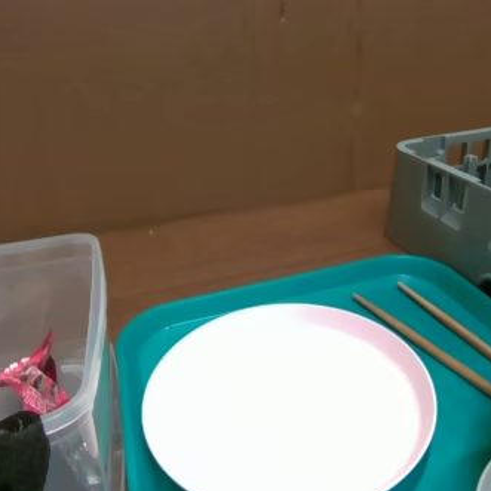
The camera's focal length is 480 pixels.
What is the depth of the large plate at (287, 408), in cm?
29.1
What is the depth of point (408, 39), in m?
0.59
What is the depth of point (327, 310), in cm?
37.9
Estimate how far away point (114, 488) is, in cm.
26.1
